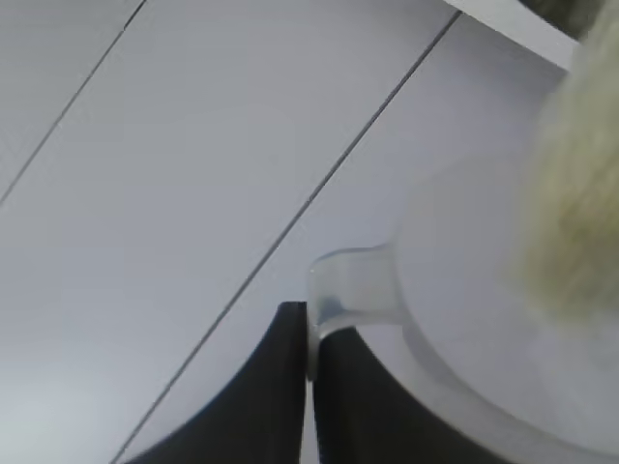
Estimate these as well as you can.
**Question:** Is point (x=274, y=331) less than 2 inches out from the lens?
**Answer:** No

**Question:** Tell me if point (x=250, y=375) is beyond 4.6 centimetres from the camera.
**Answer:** Yes

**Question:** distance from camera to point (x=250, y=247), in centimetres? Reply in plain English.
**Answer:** Point (x=250, y=247) lies at roughly 58.6 centimetres from the camera.

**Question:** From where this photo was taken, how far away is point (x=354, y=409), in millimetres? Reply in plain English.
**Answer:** From where the picture was taken, point (x=354, y=409) is about 75 millimetres away.

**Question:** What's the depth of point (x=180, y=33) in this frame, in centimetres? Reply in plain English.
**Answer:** In camera coordinates, point (x=180, y=33) has a depth of 66.0 centimetres.

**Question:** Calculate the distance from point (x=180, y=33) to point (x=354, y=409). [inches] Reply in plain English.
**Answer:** The distance from point (x=180, y=33) to point (x=354, y=409) is 26.5 inches.

